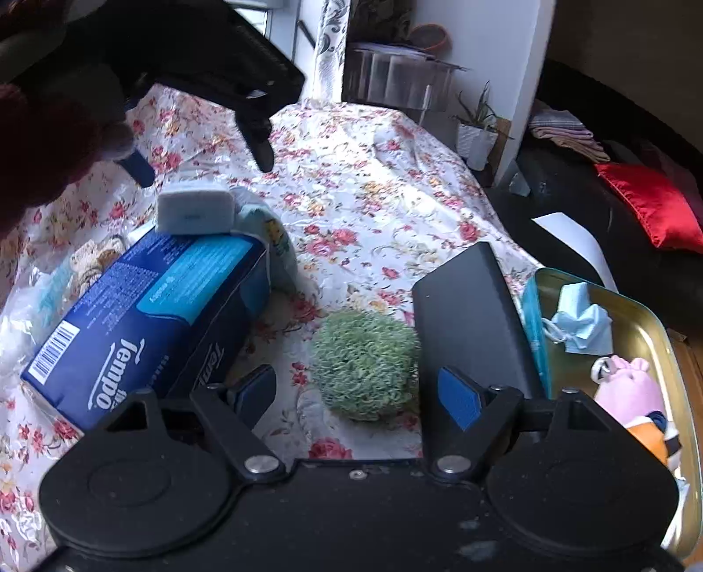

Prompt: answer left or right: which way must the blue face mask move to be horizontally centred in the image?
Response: left

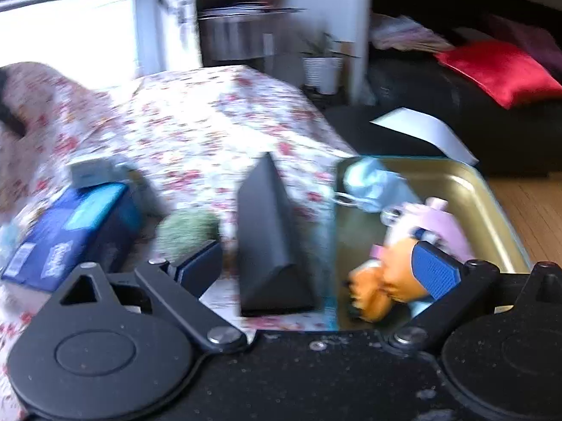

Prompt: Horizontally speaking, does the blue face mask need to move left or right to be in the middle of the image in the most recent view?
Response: left

